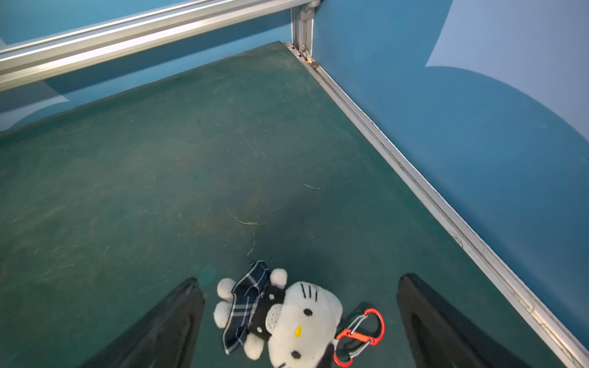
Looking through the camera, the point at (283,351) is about 15 cm away.
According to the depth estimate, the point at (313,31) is 40 cm from the camera.
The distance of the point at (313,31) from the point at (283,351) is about 45 cm.
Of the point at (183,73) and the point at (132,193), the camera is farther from the point at (183,73).
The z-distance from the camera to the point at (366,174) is 27 cm.
